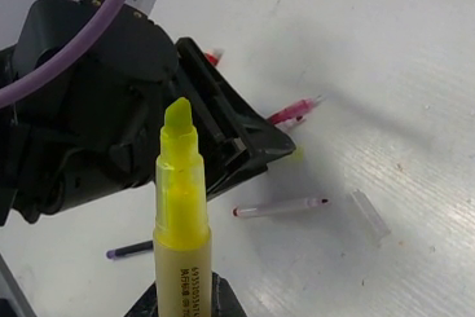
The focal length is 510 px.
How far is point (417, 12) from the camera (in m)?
0.383
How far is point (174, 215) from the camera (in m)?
0.089
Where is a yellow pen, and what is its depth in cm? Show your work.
Pixel: (183, 233)
Opposite edges: (157, 292), (210, 290)
Size in pixels = √((210 - 157)² + (292 - 290)²) = 53 px
Actual size ≈ 1.0 cm
Distance = focal length × actual size / size in pixels = 510 × 1.0 / 53 = 9.6 cm
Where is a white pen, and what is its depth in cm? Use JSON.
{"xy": [307, 202], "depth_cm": 40.7}
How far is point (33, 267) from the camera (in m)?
0.641
